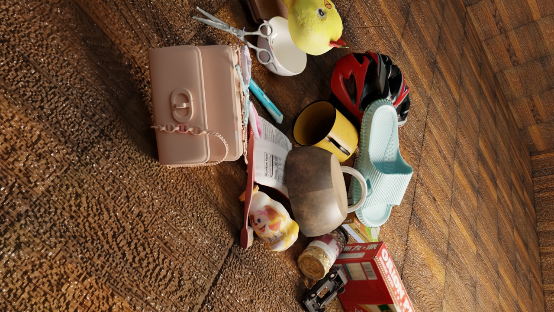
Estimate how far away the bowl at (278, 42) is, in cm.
76.6
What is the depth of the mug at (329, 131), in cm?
77.5
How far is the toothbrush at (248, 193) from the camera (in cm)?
58.9
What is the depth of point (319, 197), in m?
0.67
